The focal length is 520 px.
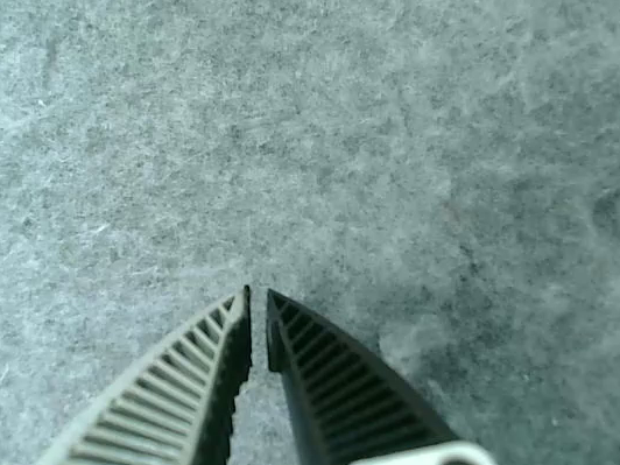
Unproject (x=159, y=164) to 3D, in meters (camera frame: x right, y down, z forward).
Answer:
(-0.043, -0.019, 0.151)

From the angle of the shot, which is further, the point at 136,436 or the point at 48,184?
the point at 48,184

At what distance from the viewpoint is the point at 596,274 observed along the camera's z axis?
13.8 cm

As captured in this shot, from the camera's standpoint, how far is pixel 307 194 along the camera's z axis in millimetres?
146

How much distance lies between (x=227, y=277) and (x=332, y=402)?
2.36 inches

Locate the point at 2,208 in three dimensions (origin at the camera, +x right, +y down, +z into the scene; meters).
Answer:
(-0.088, -0.007, 0.151)

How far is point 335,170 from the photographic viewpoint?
147 millimetres

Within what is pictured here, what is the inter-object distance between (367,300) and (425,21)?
8.2 centimetres

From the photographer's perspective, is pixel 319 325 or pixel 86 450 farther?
pixel 319 325

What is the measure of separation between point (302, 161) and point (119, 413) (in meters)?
0.083

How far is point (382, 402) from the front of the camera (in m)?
0.091

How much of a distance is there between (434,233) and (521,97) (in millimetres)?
46

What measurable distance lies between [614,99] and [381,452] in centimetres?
12.0

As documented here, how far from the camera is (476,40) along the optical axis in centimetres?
15.2

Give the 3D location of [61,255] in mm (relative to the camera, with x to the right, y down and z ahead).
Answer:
(-70, 7, 148)

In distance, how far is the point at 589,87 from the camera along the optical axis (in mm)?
147

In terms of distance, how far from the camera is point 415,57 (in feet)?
0.498

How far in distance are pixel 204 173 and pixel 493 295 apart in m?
0.086

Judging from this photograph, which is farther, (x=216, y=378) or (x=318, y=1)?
(x=318, y=1)

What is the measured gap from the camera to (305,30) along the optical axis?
6.13 inches

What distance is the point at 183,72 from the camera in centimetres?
15.6
